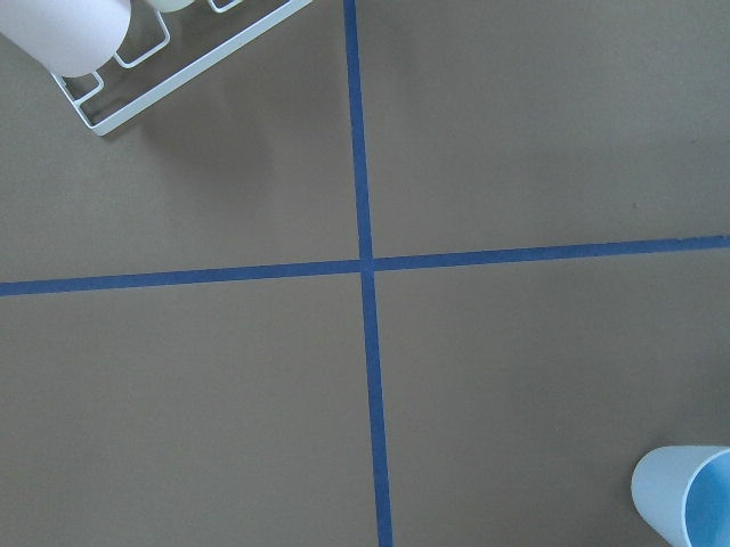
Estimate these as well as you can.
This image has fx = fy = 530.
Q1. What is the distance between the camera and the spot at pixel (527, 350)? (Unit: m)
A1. about 0.381m

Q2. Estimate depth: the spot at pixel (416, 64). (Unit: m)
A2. about 0.424m

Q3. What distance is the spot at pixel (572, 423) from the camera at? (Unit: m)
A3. about 0.372m

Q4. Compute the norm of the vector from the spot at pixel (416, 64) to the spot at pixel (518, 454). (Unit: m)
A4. about 0.306m

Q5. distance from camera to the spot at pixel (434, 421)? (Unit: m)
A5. about 0.374m

